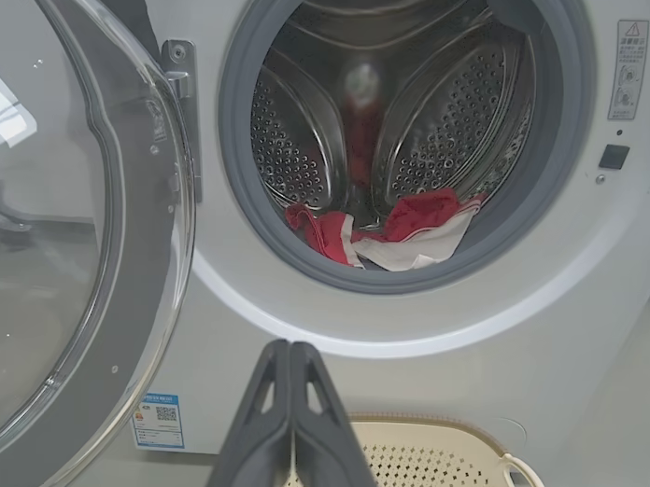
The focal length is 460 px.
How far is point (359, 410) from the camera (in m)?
0.526
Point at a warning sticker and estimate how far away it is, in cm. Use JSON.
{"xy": [629, 67], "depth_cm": 34.3}
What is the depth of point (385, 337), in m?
0.486
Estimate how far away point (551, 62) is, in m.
0.366
